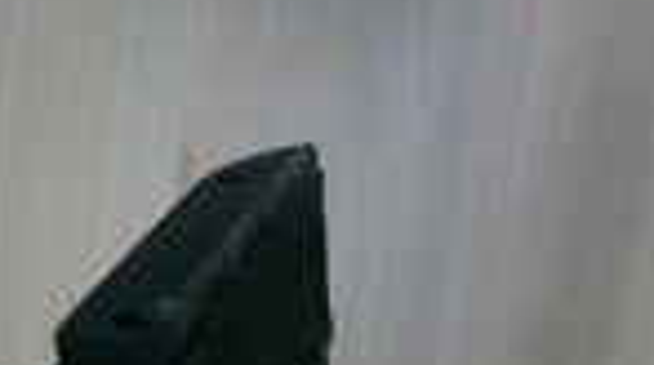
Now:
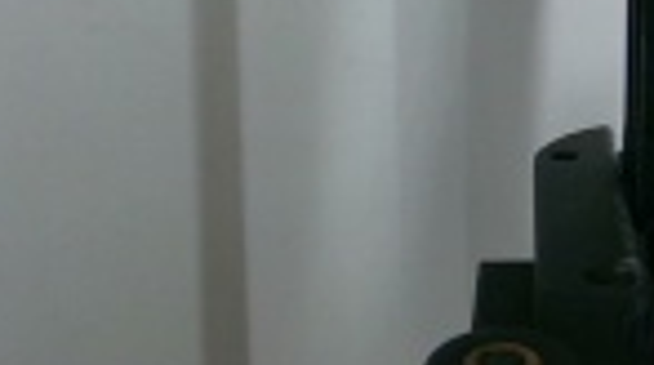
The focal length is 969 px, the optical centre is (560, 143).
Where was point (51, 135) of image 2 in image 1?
out of view
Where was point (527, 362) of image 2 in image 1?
on the gripper
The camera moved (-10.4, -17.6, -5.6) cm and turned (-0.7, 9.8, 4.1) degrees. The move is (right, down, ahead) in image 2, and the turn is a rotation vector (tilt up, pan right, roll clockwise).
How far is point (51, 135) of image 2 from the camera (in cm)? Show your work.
In image 1: out of view, so can't triangulate
Estimated depth ≈ 30.0 cm
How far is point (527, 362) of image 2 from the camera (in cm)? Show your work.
In image 1: it moves with the camera, so can't triangulate
Estimated depth ≈ 7.5 cm
